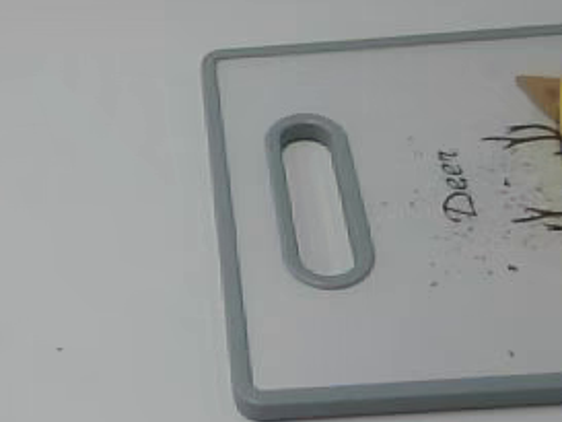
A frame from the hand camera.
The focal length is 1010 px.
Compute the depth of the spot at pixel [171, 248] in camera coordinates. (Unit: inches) Maybe 18.2 inches.
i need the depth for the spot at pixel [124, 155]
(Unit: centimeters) About 50.3 centimeters from the camera.
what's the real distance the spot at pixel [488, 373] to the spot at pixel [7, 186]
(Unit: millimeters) The distance is about 241 millimeters.
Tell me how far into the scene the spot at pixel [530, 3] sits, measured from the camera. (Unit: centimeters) Somewhere near 59.4 centimeters.
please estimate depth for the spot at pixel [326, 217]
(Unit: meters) Roughly 0.473 meters from the viewpoint.
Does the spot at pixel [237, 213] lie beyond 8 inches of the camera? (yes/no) yes
